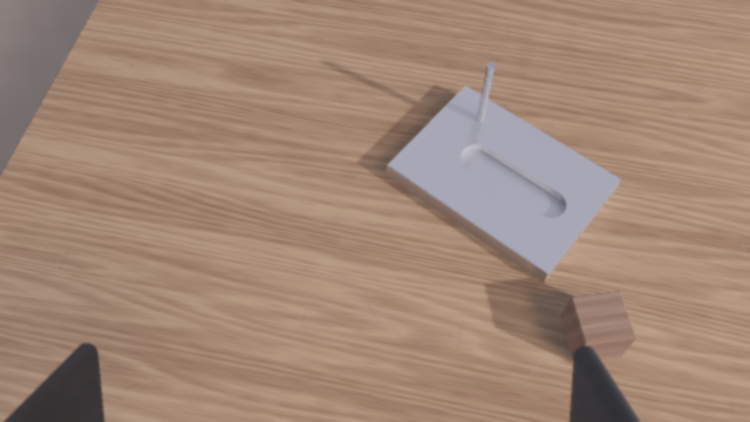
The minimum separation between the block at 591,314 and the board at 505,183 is 1.8 cm.
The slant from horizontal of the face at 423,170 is 0°.
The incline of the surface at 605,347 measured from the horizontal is 89°.
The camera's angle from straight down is 31°.
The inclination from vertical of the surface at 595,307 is 90°.
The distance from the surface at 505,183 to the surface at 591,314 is 8.4 cm.
